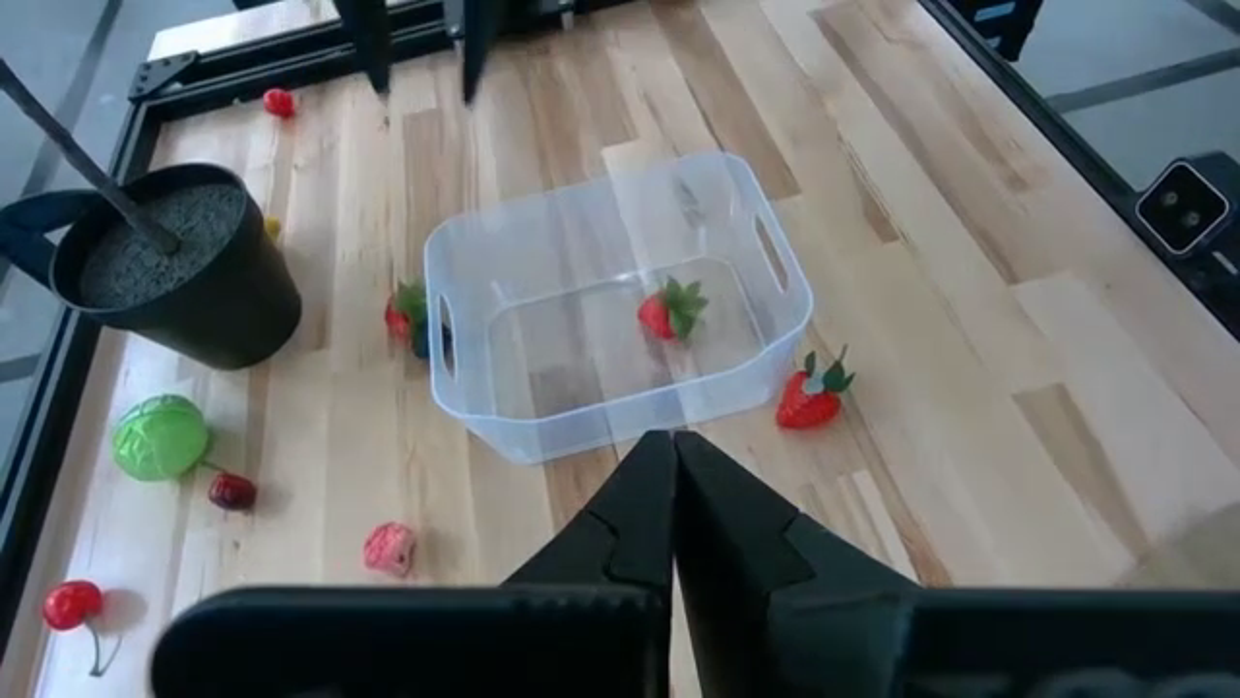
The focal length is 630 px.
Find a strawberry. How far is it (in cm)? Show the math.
Position in the image: (810, 406)
Opposite edges: (791, 378), (839, 398)
Apparent size = √((839 − 791)² + (398 − 378)²) = 52 px
Real size ≈ 2.8 cm
Distance from the camera = focal length × real size / apparent size = 630 × 2.8 / 52 = 33.9 cm
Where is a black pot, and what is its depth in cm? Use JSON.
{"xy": [225, 318], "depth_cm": 38.5}
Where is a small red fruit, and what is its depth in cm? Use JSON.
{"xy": [278, 97], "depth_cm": 56.9}
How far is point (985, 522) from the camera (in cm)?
31.5
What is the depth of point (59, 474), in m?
0.403
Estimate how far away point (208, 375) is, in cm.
43.1
